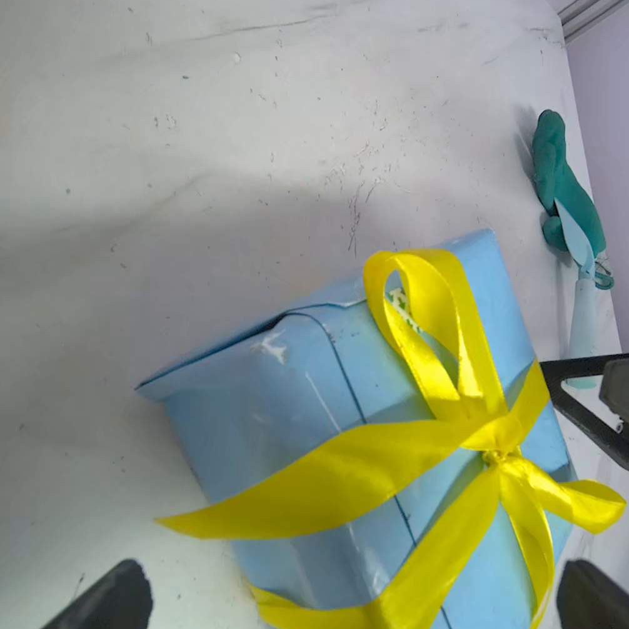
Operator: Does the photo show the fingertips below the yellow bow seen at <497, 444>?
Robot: yes
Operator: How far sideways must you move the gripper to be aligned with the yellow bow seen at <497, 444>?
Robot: right by 1.9 inches
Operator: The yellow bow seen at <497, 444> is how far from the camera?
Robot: ~5.8 inches
